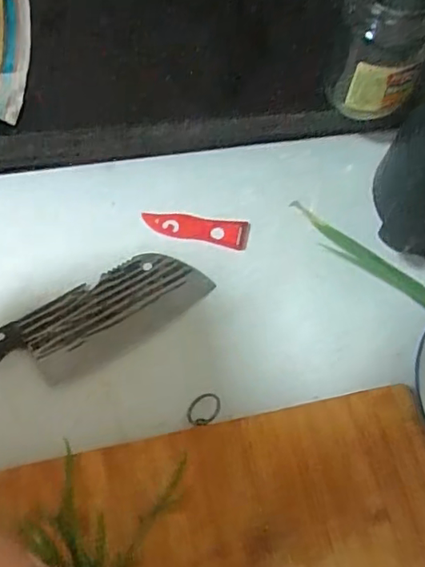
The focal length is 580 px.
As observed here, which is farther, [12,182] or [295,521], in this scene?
[12,182]

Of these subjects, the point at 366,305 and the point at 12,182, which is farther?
the point at 12,182

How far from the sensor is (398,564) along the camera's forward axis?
419 millimetres

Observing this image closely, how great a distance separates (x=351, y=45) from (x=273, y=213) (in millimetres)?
161

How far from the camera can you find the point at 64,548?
16.27 inches

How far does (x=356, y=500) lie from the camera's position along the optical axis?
43.6cm

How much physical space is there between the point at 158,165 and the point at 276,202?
132 mm

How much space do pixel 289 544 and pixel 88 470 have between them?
0.163m

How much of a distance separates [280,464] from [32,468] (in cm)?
19.6

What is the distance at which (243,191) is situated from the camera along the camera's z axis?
593 millimetres

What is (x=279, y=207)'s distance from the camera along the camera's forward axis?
585mm

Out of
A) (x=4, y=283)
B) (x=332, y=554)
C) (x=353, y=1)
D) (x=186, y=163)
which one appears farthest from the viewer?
(x=186, y=163)

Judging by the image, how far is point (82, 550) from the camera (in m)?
0.412

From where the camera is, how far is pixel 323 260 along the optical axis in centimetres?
53.8

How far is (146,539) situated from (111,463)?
0.063 meters

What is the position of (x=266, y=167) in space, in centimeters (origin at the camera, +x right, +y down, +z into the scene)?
(5.5, -11.9, 61.1)

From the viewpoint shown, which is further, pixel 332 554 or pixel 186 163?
pixel 186 163

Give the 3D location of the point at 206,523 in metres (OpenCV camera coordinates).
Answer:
(-0.005, 0.182, 0.427)

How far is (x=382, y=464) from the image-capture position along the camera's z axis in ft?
1.467

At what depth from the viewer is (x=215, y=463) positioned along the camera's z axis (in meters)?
0.445

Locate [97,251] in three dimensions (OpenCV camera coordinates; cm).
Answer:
(-11.4, -3.2, 56.8)

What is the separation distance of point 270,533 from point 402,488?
108 millimetres

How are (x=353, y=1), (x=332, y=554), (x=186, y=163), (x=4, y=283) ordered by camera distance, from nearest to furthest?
(x=332, y=554) → (x=353, y=1) → (x=4, y=283) → (x=186, y=163)
